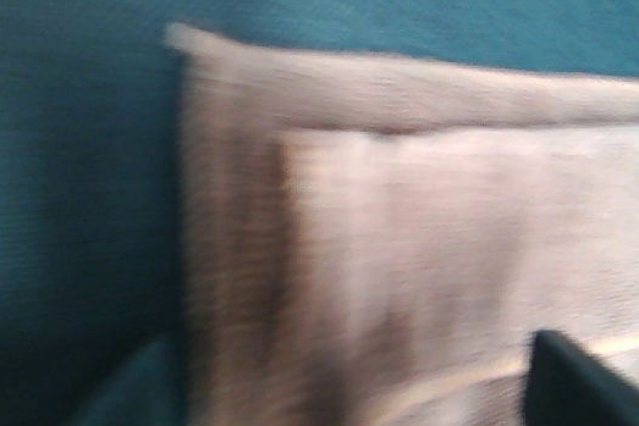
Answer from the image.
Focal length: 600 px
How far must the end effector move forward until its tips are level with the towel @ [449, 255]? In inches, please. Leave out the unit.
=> 1.2
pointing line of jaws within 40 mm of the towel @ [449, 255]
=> Yes.
